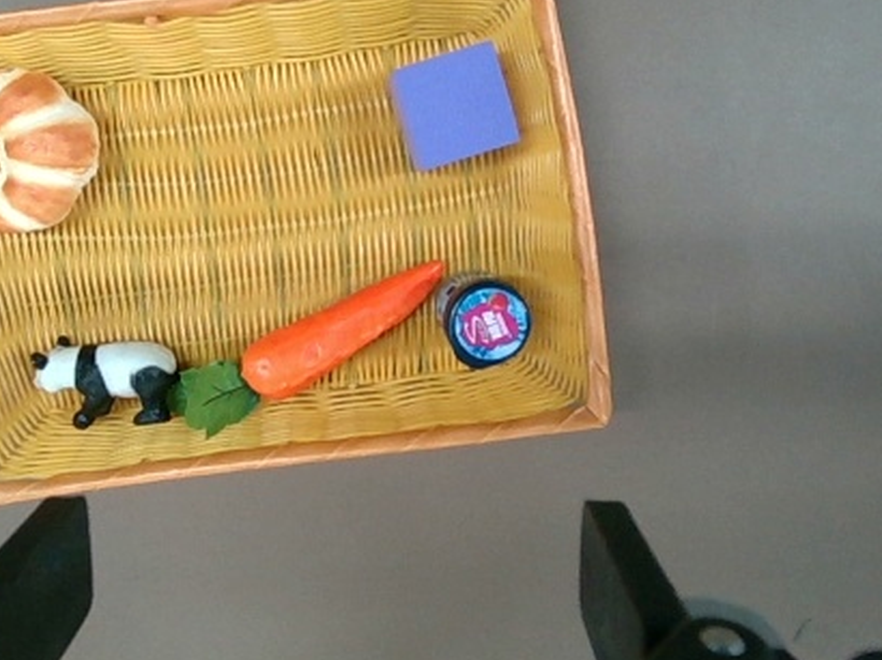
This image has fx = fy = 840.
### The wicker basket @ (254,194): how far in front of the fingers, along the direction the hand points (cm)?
roughly 38.5 centimetres

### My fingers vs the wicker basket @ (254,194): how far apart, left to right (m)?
left by 0.077 metres

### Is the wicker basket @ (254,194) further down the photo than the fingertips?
no

